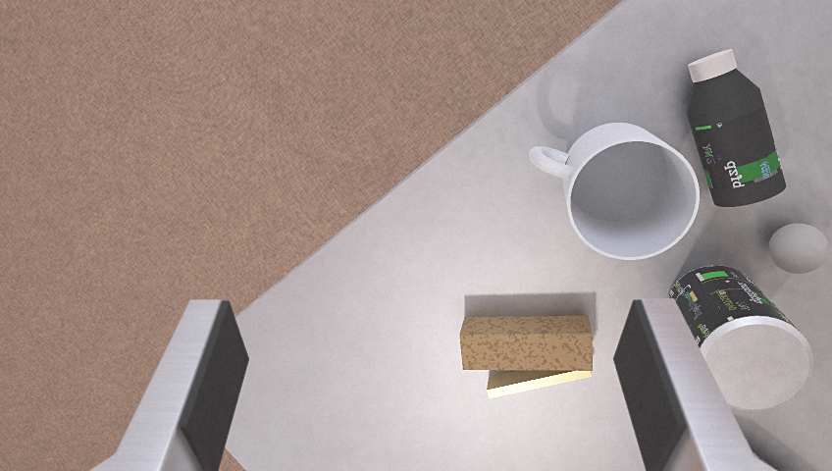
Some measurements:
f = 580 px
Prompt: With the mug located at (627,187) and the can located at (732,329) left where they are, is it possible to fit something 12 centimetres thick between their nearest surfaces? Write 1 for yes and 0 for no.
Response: 0

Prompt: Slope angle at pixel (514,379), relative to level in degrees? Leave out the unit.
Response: 89

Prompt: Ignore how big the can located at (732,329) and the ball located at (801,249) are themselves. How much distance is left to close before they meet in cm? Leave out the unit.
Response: 2

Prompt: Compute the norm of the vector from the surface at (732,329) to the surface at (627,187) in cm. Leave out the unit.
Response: 14

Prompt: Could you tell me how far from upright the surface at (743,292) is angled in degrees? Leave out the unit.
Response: 0

